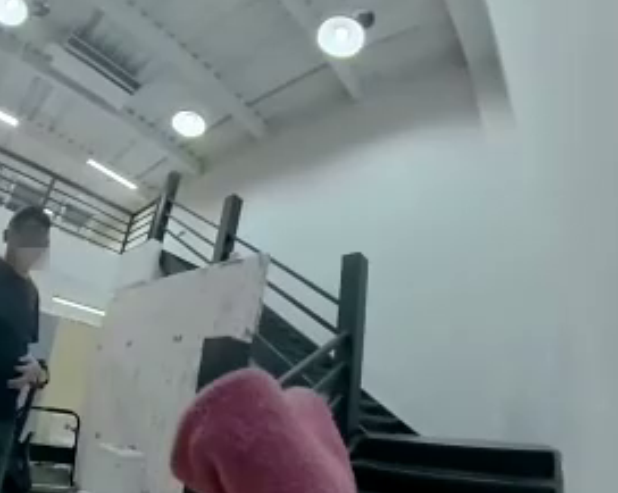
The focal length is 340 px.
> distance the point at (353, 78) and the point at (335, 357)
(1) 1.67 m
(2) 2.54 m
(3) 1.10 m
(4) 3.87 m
(4)
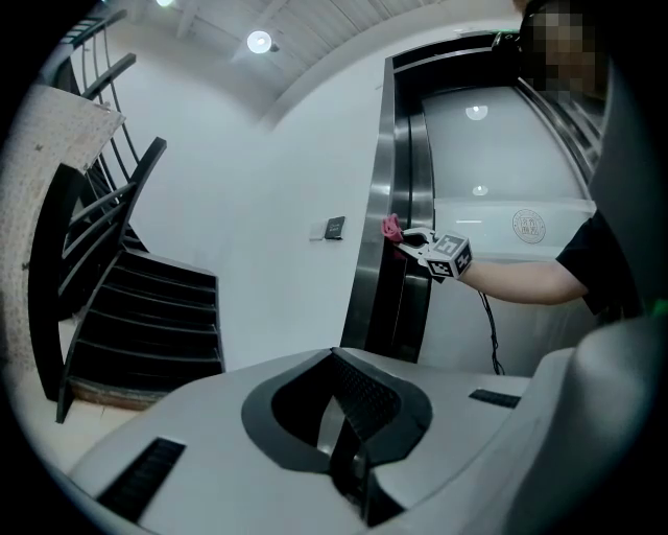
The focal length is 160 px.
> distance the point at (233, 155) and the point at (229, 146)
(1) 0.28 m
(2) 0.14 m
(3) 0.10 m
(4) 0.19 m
(4)
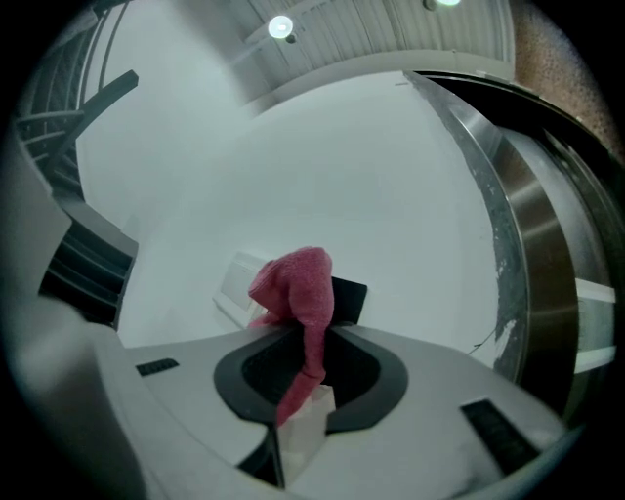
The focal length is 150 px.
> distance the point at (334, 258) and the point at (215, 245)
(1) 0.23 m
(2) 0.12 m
(1)
